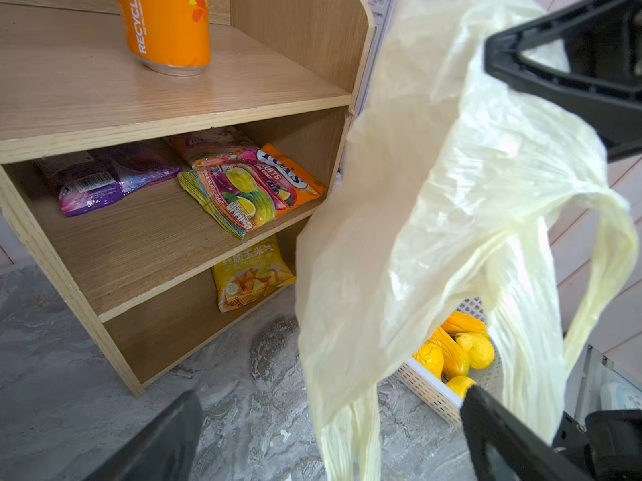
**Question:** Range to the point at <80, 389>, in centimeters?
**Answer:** Approximately 34.8 centimeters.

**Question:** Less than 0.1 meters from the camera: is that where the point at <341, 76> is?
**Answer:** No.

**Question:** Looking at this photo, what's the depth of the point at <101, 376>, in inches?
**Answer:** Approximately 14.2 inches.

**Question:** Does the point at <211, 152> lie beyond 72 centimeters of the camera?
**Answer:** No.

